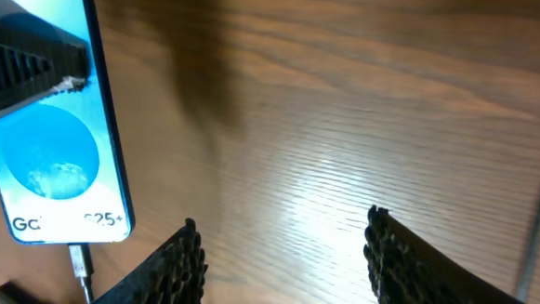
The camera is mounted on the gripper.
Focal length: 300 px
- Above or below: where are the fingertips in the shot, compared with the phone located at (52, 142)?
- Below
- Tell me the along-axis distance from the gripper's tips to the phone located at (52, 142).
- Roughly 2.9 inches
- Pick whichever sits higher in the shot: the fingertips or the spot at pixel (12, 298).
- The fingertips
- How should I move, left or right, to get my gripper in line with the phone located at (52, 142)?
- Left
